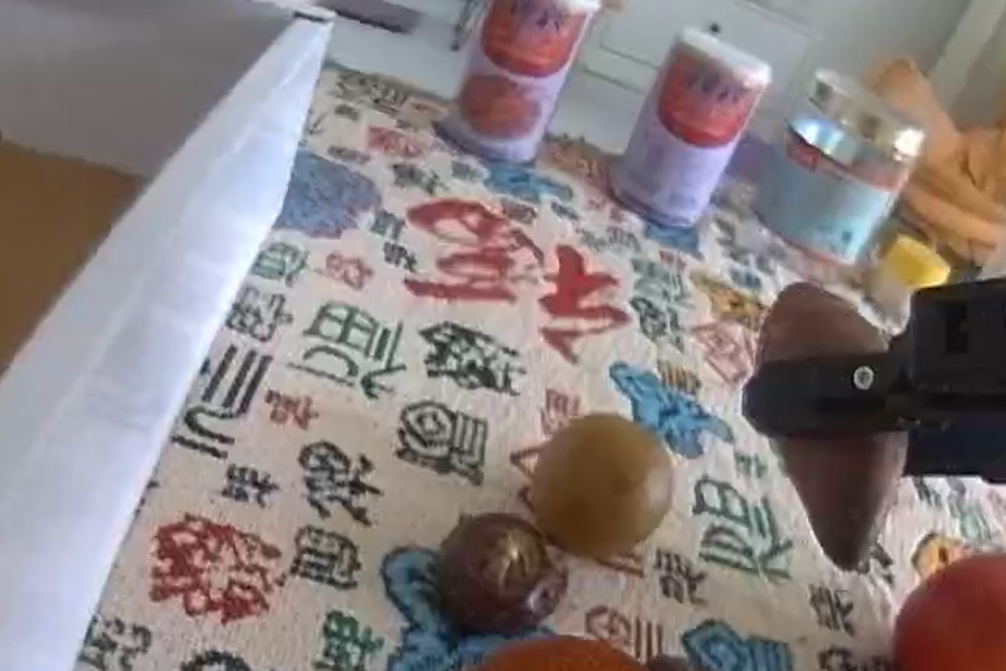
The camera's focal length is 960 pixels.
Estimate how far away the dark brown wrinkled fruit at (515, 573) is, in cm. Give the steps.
True size ≈ 4.0 cm
Endpoints: (436, 573), (566, 573)
Size in the image = 566 − 436 = 130 px
Distance = focal length × true size / size in the image = 960 × 4.0 / 130 = 29.5 cm
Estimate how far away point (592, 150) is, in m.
0.67
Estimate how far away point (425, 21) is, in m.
2.60
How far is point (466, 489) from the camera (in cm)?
34.3
